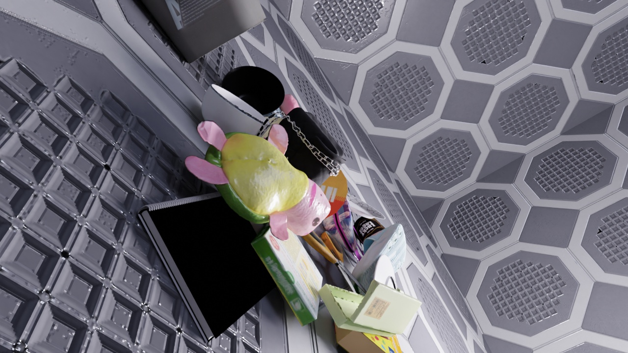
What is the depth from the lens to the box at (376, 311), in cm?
70.7
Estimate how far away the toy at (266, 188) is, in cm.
61.3
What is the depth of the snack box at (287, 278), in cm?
66.5
